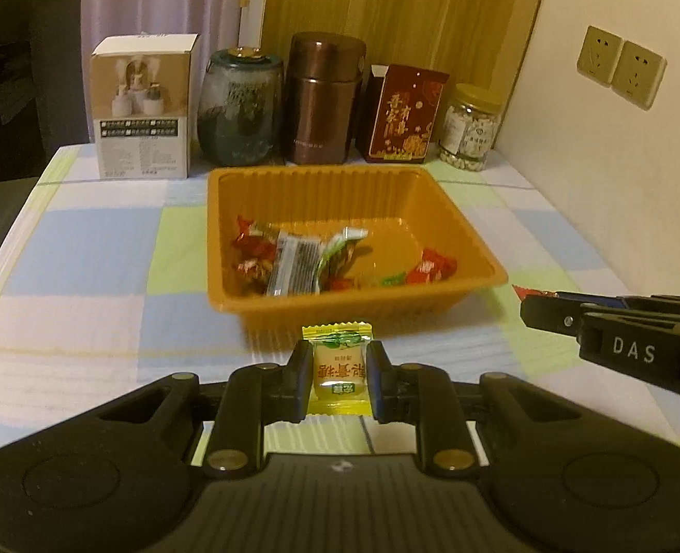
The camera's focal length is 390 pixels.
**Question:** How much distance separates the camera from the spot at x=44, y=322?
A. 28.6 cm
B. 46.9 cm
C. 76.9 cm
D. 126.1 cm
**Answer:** A. 28.6 cm

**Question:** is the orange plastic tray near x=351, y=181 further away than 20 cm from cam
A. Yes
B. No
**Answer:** A. Yes

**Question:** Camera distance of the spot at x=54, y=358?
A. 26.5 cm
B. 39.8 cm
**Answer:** A. 26.5 cm

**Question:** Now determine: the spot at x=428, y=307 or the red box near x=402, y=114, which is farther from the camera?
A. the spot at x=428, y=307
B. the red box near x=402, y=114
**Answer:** B. the red box near x=402, y=114

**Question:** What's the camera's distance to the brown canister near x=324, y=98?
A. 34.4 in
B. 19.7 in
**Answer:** B. 19.7 in

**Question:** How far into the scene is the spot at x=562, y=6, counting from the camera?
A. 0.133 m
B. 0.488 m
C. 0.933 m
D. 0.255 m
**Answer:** B. 0.488 m

